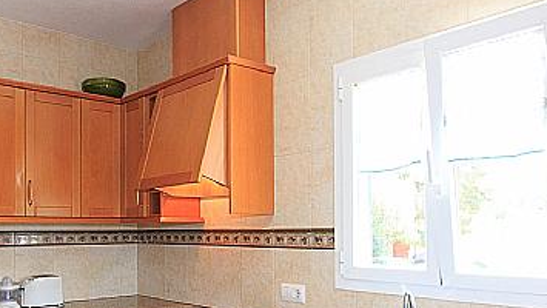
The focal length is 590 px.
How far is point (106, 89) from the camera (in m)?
3.811
